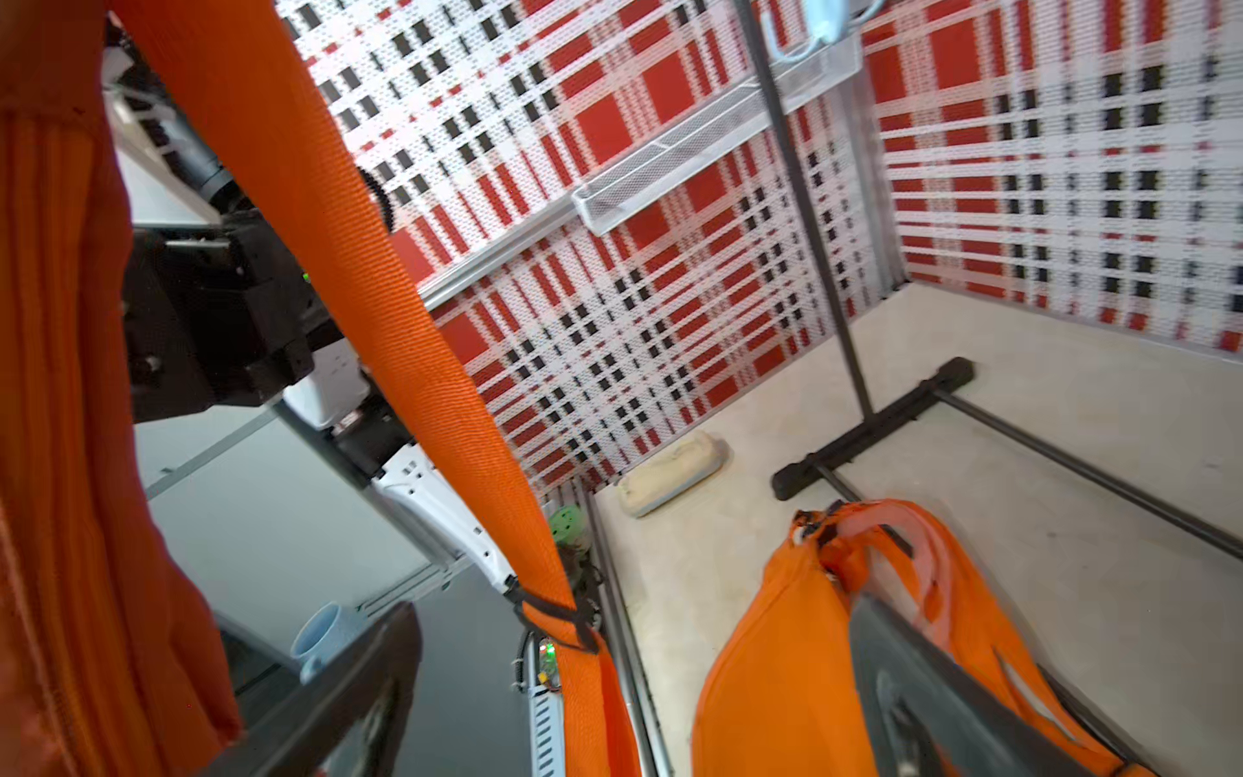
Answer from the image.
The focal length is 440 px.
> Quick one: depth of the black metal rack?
~23.2 inches
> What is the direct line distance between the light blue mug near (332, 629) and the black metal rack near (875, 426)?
~35.8 inches
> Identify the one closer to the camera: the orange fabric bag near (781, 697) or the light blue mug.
The orange fabric bag
